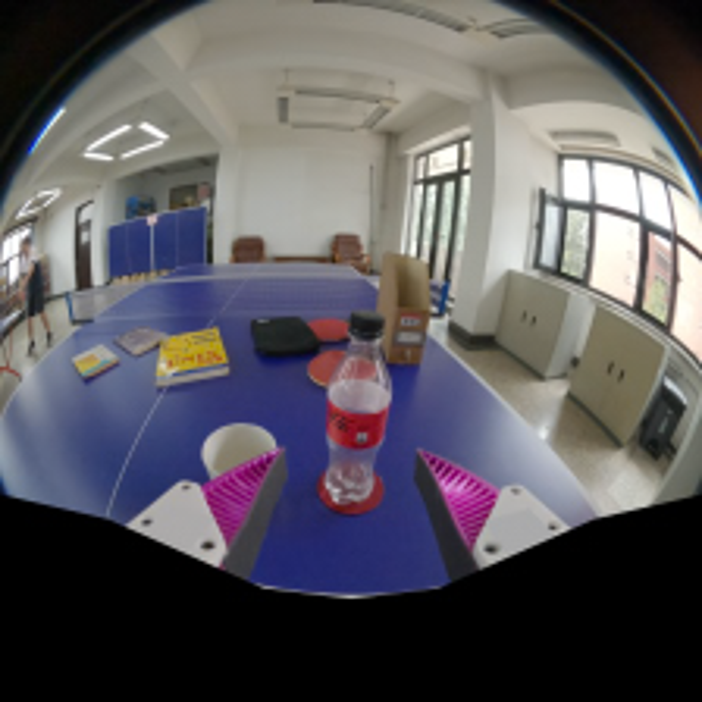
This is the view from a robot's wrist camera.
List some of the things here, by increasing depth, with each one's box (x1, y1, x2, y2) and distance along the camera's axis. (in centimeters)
1. plastic bottle: [326, 310, 392, 505], 23.3 cm
2. white cup: [201, 423, 276, 479], 29.9 cm
3. red round coaster: [317, 473, 385, 514], 33.1 cm
4. yellow book: [157, 326, 229, 385], 60.1 cm
5. red round coaster: [307, 351, 345, 385], 62.6 cm
6. red table tennis paddle: [307, 351, 376, 389], 62.6 cm
7. cardboard box: [376, 254, 429, 364], 71.0 cm
8. black pouch: [251, 317, 320, 357], 74.8 cm
9. red round coaster: [307, 320, 348, 342], 82.8 cm
10. gray metal cabinet: [495, 270, 589, 379], 227.2 cm
11. brown armchair: [229, 235, 266, 263], 510.6 cm
12. brown armchair: [332, 235, 370, 273], 567.8 cm

